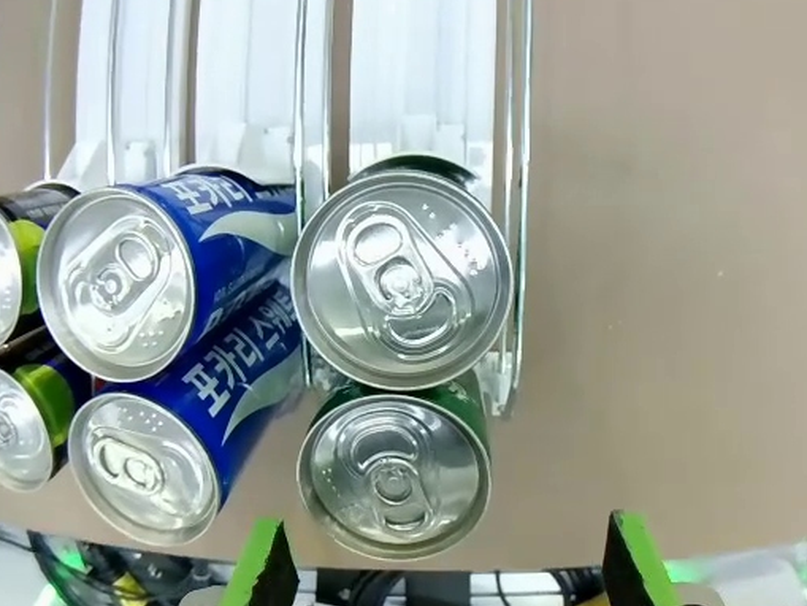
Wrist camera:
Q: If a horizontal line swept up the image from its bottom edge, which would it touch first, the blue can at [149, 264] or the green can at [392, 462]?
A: the green can
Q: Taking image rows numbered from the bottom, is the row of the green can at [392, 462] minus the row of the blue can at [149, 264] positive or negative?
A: negative
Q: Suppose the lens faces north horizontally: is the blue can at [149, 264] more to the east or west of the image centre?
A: west
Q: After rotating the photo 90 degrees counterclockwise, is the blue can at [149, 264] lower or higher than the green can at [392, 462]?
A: lower
